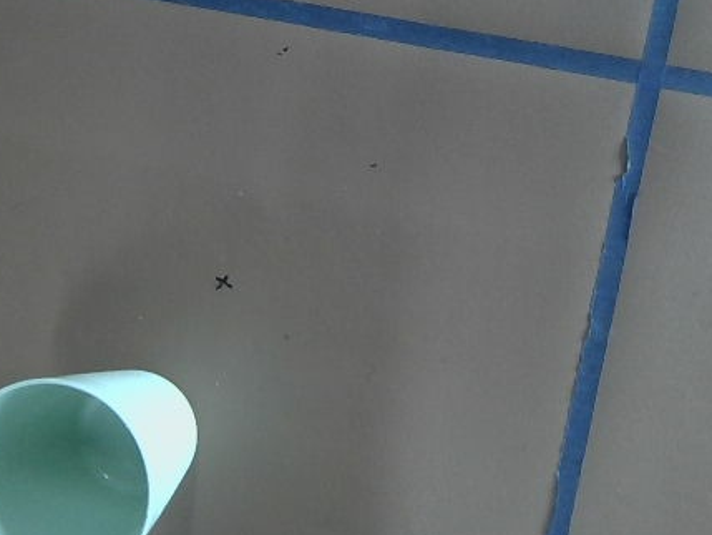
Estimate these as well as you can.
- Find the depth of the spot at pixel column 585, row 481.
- roughly 330 millimeters
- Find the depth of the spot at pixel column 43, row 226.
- roughly 351 millimeters
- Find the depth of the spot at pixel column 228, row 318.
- roughly 344 millimeters
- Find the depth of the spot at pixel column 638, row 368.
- roughly 326 millimeters
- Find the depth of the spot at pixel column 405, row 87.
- roughly 332 millimeters
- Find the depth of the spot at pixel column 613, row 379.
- roughly 328 millimeters
